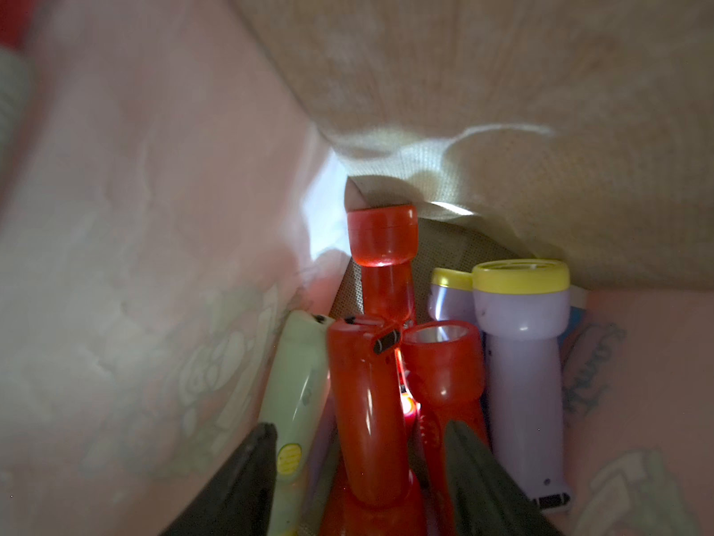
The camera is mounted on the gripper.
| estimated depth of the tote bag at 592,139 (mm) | 65 |
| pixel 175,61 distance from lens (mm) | 62 |
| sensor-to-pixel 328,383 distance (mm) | 177 |
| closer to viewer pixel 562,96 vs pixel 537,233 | pixel 562,96 |
